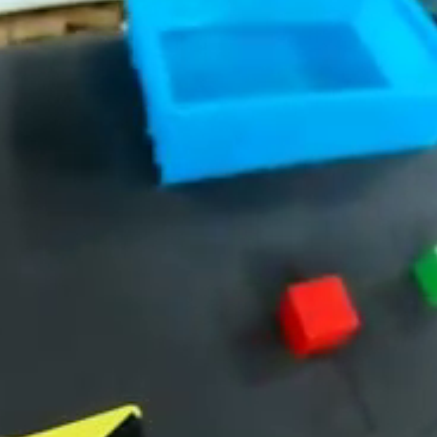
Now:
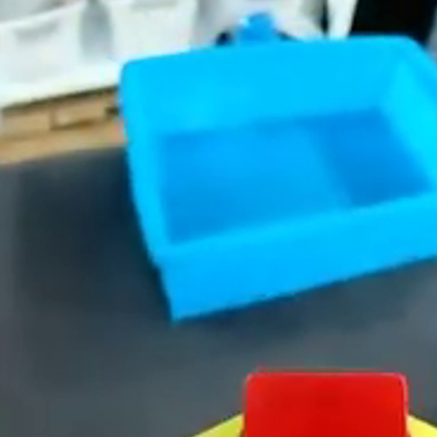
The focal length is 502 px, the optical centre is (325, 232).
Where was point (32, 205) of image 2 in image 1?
[24, 85]
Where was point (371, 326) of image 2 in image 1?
[339, 203]
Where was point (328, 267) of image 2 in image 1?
[304, 145]
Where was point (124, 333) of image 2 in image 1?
[114, 196]
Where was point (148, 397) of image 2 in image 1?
[136, 253]
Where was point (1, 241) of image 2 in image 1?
out of view
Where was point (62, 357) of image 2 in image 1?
[55, 217]
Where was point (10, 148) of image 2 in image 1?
out of view
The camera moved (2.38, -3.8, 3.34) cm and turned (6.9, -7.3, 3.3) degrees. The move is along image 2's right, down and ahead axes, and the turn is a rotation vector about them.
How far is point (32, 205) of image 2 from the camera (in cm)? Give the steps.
In image 1: (24, 85)
Lens distortion: too large to triangulate
Depth by eye ≈ 30.8 cm
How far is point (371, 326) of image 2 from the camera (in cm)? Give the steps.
In image 1: (339, 203)
Lens distortion: small
With the camera's turn undone = (339, 203) rotated by (-6.9, 7.3, -3.3) degrees = (404, 261)
Disparity in y = 261 - 326 = -65 px
Pixels from centre = 261 - 232 = 29 px
Depth = (focal length · move down - pixels from centre · move ahead) / disparity = (502 · (-3.8) - 29 · 3.34) / (-65) = (-1907.6 - 96.86) / (-65) = -2004.46 / (-65) = 30.8 cm
